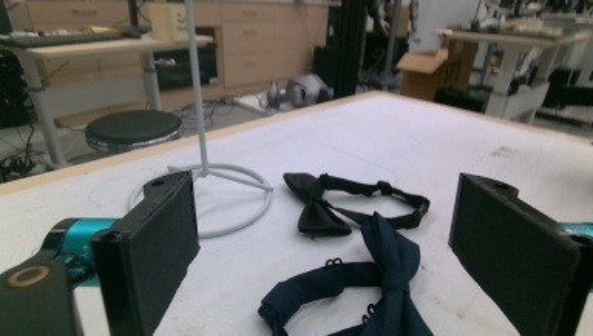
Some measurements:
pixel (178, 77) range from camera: 8.9 feet
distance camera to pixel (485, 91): 10.6 feet
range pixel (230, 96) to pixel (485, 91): 7.9 feet
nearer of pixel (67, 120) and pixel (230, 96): pixel (67, 120)
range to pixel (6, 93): 6.9 feet
